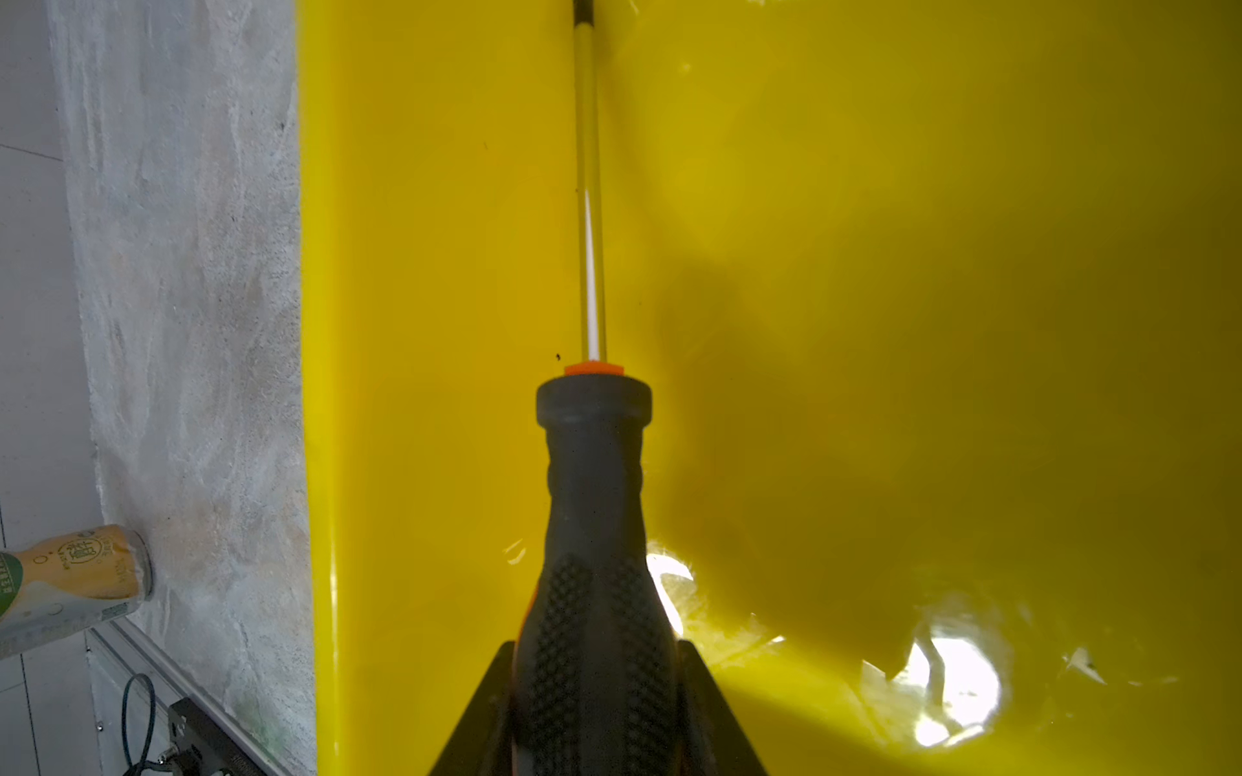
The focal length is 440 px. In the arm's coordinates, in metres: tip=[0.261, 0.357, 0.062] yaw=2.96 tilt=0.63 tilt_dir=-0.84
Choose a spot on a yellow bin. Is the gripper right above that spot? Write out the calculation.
Yellow bin: at (872, 268)
Going straight down, the gripper lands at: (672, 569)
Error right in the image ≈ 0.049 m
Error up in the image ≈ 0.079 m
Image right, in the arm's axes = (cos(yaw), sin(yaw)) = (cos(2.96), sin(2.96)) = (-0.984, 0.181)
Image up, in the arm's axes = (-sin(yaw), cos(yaw)) = (-0.181, -0.984)
Move = error right × image right + error up × image up = 0.049 × (-0.984, 0.181) + 0.079 × (-0.181, -0.984) = (-0.063, -0.069) m
Goal = tip + move = (0.261, 0.357) + (-0.063, -0.069) = (0.198, 0.288) m
Distance to move = √((-0.063)² + (-0.069)²) = 0.093 m
Lined up (within 0.02 m)? 0.093 ≥ 0.02, so no
